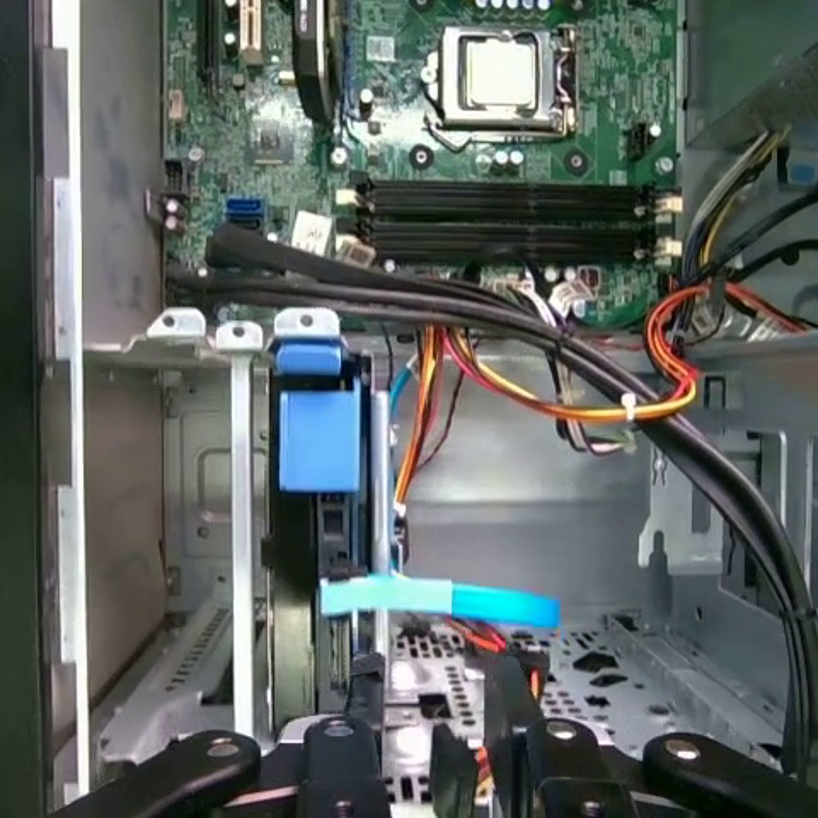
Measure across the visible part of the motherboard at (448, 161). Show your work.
Physical size ~ 24.3 cm
Opposite edges: (165, 156), (673, 165)
Size in the image = sqrt((673 - 165)**2 + (165 - 156)**2) = 508 px
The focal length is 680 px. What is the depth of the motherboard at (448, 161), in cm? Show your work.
Distance = focal length * physical size / size in the image = 680 * 24.3 / 508 = 32.5 cm
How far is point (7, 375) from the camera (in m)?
0.159
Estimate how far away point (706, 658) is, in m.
0.298
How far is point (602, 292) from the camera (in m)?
0.327
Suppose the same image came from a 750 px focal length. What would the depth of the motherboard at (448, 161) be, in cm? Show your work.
Distance = focal length * physical size / size in the image = 750 * 24.3 / 508 = 35.9 cm
